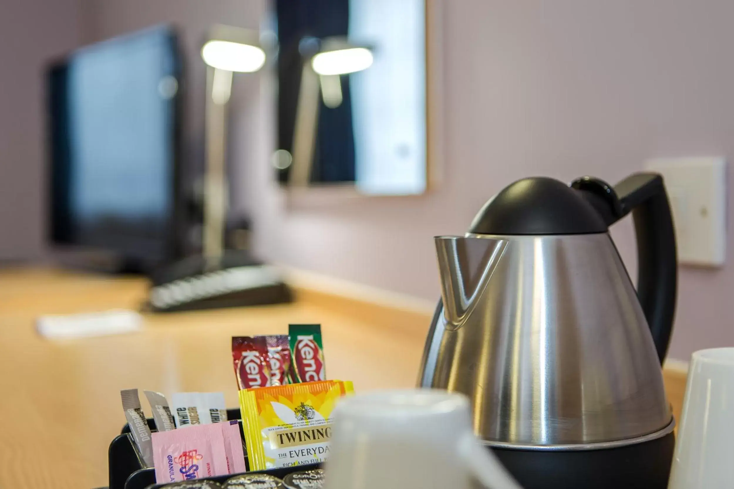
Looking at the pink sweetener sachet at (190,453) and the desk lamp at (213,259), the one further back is the desk lamp.
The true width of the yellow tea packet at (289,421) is 7.2 centimeters.
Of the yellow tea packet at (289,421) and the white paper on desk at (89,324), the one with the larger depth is the white paper on desk.
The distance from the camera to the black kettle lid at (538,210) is 69.3 centimeters.
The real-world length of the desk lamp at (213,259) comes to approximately 43.7 centimeters.
